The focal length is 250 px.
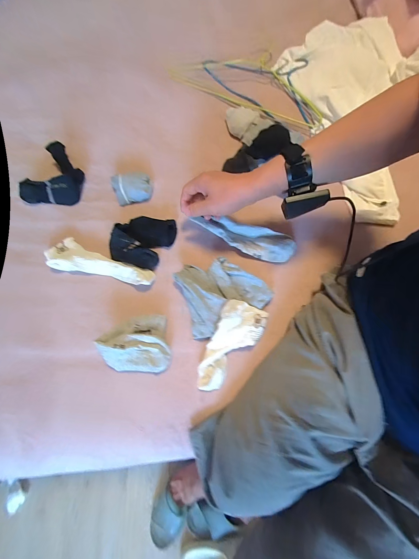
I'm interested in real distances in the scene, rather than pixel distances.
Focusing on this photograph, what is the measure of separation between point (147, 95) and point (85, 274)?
527 millimetres

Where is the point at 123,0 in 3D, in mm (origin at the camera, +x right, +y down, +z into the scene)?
(-301, -977, 881)

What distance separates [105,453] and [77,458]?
0.052m

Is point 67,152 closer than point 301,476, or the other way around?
point 301,476

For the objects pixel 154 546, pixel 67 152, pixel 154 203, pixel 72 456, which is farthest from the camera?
pixel 154 546

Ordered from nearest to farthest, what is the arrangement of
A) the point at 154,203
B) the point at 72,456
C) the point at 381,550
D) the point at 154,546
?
1. the point at 381,550
2. the point at 72,456
3. the point at 154,203
4. the point at 154,546

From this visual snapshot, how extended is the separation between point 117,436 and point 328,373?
0.366 metres

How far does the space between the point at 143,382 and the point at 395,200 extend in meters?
0.639

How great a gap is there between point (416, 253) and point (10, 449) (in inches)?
28.22

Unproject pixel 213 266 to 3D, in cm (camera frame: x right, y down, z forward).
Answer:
(0.7, -2.6, 49.3)

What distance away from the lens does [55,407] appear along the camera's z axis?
43.9 centimetres

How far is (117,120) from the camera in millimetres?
651

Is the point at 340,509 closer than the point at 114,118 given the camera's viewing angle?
Yes

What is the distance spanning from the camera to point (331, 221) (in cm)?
56.4

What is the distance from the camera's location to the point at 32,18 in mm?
804

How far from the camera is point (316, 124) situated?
24.76 inches

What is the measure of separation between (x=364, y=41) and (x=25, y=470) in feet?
4.095

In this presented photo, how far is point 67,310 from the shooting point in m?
0.493

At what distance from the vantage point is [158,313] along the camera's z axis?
1.624 ft

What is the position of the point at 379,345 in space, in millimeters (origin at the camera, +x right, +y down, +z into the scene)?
(251, 97, 371)

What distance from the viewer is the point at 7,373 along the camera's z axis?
1.498 ft

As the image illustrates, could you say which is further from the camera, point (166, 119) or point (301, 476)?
point (166, 119)

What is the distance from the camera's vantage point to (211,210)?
1.419 ft
